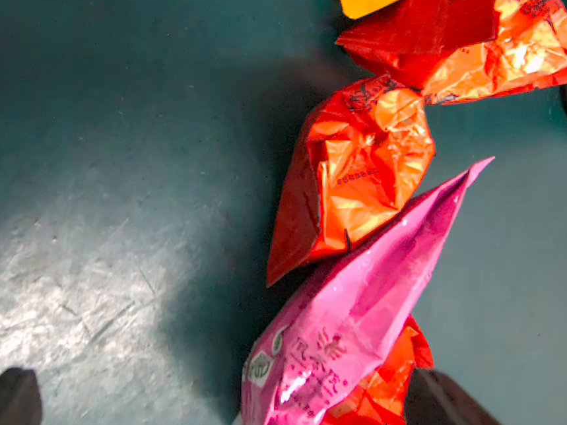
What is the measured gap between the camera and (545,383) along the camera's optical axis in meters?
0.372

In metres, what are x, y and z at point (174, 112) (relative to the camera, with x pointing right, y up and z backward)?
(-0.038, 0.032, -0.145)

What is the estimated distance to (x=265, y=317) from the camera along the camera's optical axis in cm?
19.3

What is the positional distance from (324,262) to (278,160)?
0.132ft

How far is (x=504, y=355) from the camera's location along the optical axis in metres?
0.324

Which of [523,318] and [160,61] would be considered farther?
[523,318]

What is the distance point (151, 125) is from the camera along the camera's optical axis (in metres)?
0.141

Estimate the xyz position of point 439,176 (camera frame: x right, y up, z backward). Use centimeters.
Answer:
(7.8, 1.9, -23.9)

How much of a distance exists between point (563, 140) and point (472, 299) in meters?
0.115

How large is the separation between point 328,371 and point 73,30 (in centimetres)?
13.1

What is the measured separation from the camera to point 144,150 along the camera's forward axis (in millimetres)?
142

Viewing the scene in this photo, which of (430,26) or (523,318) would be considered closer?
(430,26)

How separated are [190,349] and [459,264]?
6.47 inches

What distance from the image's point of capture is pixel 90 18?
0.396 feet

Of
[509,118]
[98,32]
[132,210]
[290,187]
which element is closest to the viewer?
[98,32]

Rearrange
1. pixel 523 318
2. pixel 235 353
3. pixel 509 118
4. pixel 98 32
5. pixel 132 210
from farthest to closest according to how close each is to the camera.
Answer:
pixel 523 318
pixel 509 118
pixel 235 353
pixel 132 210
pixel 98 32

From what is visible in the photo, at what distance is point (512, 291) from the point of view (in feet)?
1.019

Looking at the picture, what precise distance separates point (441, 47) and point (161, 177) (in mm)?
106

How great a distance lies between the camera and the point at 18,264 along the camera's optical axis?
12.8 cm

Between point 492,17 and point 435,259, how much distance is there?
78 mm

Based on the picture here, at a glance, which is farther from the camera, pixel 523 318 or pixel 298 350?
pixel 523 318

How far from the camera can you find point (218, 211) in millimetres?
165

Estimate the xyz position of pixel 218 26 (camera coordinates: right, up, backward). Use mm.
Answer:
(-23, 60, -146)
